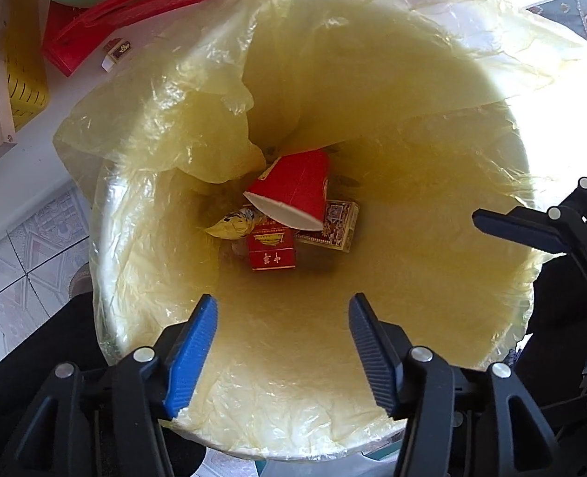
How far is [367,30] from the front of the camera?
3.39 inches

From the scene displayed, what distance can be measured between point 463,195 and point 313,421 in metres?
0.180

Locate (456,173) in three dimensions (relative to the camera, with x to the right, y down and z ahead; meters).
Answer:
(0.109, -0.042, 0.165)

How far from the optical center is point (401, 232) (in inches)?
10.48

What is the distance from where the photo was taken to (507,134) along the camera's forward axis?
11.0 centimetres

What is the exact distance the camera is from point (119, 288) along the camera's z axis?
8.8 centimetres

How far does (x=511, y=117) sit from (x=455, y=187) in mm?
77

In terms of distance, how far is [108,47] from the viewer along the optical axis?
0.193 metres

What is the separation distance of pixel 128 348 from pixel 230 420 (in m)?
0.078

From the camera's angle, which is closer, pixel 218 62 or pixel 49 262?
pixel 218 62

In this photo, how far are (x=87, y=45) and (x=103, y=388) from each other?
0.267m

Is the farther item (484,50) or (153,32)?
(153,32)

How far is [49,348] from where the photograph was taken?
14.9cm

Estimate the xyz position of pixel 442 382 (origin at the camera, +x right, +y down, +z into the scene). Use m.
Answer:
(0.040, 0.038, 0.061)

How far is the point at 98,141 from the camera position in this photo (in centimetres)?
7.0

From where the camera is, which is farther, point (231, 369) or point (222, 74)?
point (231, 369)

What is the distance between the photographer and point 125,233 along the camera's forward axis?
0.086m

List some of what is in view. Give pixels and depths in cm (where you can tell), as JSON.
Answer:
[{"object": "red paper cup", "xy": [295, 188]}, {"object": "yellow plastic bag", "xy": [379, 100], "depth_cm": 13.8}]
